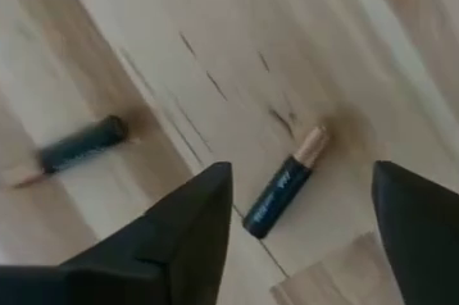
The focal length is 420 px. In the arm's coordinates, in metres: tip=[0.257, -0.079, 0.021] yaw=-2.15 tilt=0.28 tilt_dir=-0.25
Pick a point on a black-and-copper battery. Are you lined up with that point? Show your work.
Black-and-copper battery: at (291, 176)
Going straight down, the gripper lands at: (310, 152)
Gap right in the image: about -0.007 m
Gap up in the image: about -0.008 m
Image right, in the arm's axes = (cos(yaw), sin(yaw)) = (cos(-2.15), sin(-2.15)) = (-0.547, -0.837)
Image up, in the arm's axes = (-sin(yaw), cos(yaw)) = (0.837, -0.547)
Move = gap right * image right + gap up * image up = -0.007 * (-0.547, -0.837) + (-0.008) * (0.837, -0.547) = (-0.003, 0.010) m
New position = tip + move = (0.257, -0.079) + (-0.003, 0.010) = (0.254, -0.069) m
Length of the move = sqrt((-0.003)^2 + 0.010^2) = 0.010 m
Lined up (within 0.02 m)? 0.010 < 0.02, so yes
